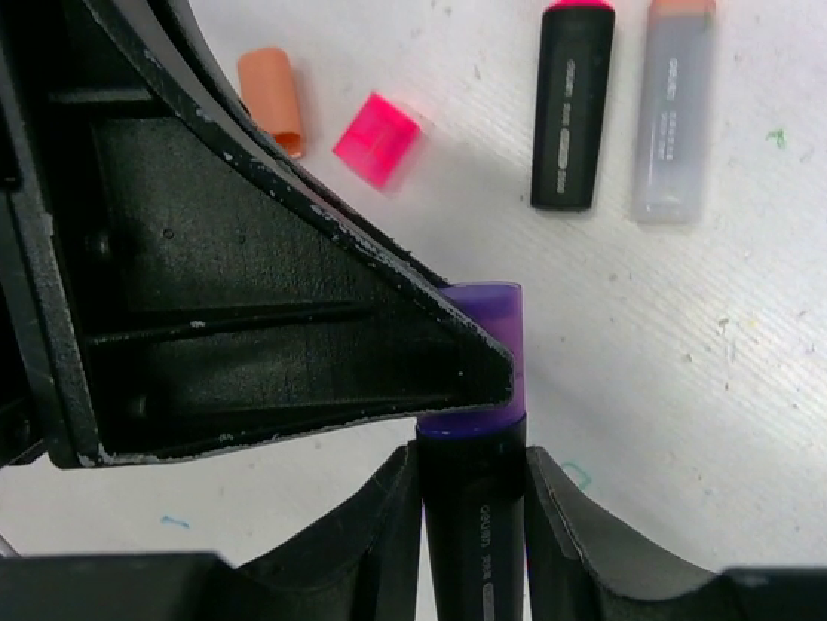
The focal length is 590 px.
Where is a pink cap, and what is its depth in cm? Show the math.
Location: (374, 144)
Edges: (356, 172), (400, 110)
Apparent span = √((400 - 356)² + (172 - 110)²) = 76 px
True span ≈ 3.0 cm
Depth = focal length × true span / apparent span = 590 × 3.0 / 76 = 23.3 cm
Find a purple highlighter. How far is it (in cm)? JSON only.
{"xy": [471, 452], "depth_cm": 14.0}
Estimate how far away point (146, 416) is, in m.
0.109
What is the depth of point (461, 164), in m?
0.241
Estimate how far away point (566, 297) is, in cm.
23.2
